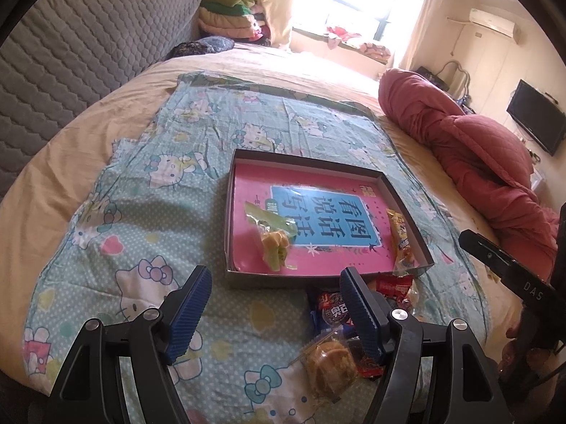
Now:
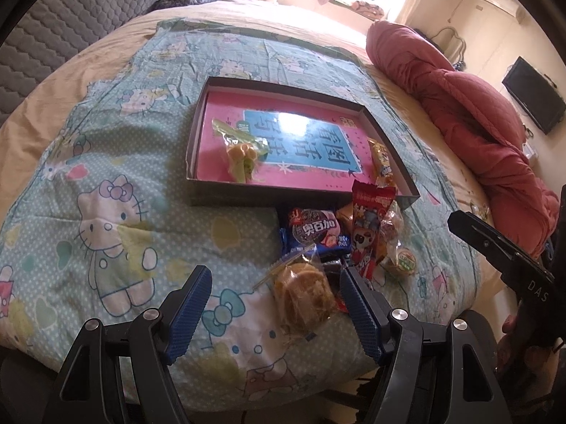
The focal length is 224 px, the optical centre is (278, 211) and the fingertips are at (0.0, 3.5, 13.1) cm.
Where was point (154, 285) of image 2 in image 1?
[202, 364]
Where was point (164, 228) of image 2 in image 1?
[207, 312]
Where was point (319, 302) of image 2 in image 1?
[344, 374]
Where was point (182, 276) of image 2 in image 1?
[226, 356]
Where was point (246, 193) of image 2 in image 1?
[280, 281]
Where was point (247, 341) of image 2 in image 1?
[283, 406]
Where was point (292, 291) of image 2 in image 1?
[323, 367]
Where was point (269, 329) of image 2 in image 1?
[301, 396]
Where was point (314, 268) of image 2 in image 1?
[341, 346]
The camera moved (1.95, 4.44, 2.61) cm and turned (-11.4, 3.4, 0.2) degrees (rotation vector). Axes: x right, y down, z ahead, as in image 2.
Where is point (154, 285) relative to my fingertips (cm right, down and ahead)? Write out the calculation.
Same point in image 1: (202, 364)
Lens distortion: significant, but it mostly cancels in the depth
With the camera's turn undone = (202, 364) rotated by (11.4, -3.4, -0.2) degrees = (196, 308)
Parallax in x = 196 - 154 = 42 px
Pixels from centre = 196 - 278 = -82 px
Depth = (focal length * move right - pixels from centre * move ahead) / parallax = (224 * 1.95 - (-82) * 2.61) / 42 = (436.8 - (-214.02)) / 42 = 650.82 / 42 = 15.5 cm
Right of the camera ~ -10.1 cm
Down from the camera ~ 6.1 cm
Offset = (right, down, depth) - fingertips = (-10.1, 6.1, 15.5) - (0.0, 3.5, 13.1) = (-10.1, 2.6, 2.4) cm
Would the fingertips close on that exact spot? no
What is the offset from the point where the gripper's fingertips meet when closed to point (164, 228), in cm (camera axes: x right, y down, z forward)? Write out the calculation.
Same point in image 1: (207, 312)
Lens distortion: too large to triangulate
Depth by eye ~ 18.0 cm
Right of the camera ~ -10.0 cm
Down from the camera ~ 1.5 cm
Offset = (right, down, depth) - fingertips = (-10.0, 1.5, 18.0) - (0.0, 3.5, 13.1) = (-10.0, -2.0, 4.9) cm
Would the fingertips close on that exact spot? no
